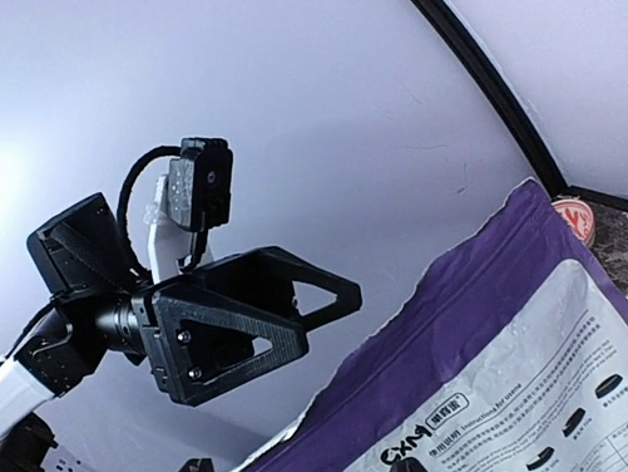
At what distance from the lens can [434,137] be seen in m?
0.63

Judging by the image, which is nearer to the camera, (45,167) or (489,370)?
(489,370)

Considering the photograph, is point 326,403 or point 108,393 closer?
point 326,403

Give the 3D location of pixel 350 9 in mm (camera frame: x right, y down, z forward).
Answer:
(54, -325, 559)

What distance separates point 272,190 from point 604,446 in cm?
50.8

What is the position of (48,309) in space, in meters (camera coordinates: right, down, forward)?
(-0.214, 0.057, 0.298)

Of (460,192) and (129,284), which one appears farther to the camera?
(460,192)

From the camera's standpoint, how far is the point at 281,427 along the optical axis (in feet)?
2.28

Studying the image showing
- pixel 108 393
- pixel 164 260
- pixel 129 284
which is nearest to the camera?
pixel 164 260

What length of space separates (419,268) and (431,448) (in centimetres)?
50.1

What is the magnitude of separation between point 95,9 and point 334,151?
1.308ft

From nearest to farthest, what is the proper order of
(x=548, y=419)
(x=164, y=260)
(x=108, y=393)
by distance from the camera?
1. (x=548, y=419)
2. (x=164, y=260)
3. (x=108, y=393)

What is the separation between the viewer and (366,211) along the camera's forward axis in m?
0.64

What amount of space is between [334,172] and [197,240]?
1.244 feet

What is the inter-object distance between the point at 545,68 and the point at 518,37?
5.5 cm

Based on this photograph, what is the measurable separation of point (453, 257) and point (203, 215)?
0.14m

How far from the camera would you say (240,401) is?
0.67 metres

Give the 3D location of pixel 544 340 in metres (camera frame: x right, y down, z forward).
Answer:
(0.112, 0.049, 0.183)

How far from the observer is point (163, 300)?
21.1 centimetres

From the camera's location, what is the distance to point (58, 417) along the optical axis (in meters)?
0.61

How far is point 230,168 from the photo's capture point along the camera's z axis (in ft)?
0.85

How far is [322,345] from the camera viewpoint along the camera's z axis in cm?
67.5

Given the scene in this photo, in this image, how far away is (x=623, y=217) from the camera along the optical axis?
0.49m
